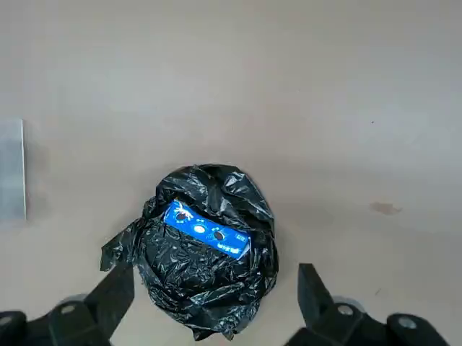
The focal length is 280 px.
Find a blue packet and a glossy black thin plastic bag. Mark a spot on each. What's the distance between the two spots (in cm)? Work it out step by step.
Blue packet: at (233, 243), depth ≈ 57.5 cm
Glossy black thin plastic bag: at (211, 291), depth ≈ 64.1 cm
Gap across the image ≈ 13.7 cm
Depth gap = 64.1 - 57.5 = 6.6 cm
Total distance = √(gap across the image² + depth gap²) = √(13.7² + 6.6²) = 15.2 cm
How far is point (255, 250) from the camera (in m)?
0.614
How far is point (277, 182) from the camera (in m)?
0.617
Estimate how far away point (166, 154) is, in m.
0.609
